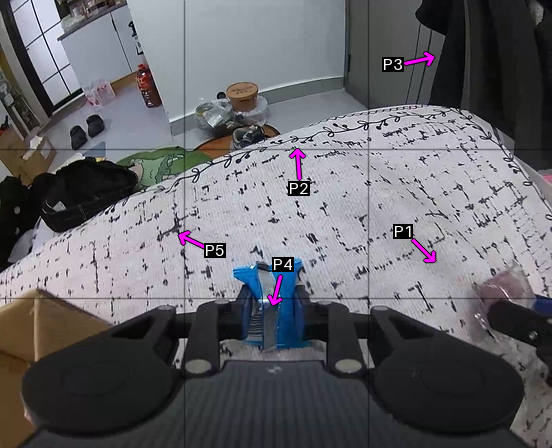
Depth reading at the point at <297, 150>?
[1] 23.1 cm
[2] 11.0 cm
1

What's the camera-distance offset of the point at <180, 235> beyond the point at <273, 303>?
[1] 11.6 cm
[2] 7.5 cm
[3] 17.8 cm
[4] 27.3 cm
2

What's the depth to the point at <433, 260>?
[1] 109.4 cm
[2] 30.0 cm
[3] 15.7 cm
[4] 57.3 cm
3

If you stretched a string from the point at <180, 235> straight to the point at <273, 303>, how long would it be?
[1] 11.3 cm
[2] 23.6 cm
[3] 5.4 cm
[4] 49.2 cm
1

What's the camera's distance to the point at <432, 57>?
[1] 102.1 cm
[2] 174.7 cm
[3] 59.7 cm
3

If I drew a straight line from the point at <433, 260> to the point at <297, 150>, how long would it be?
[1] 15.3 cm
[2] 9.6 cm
1

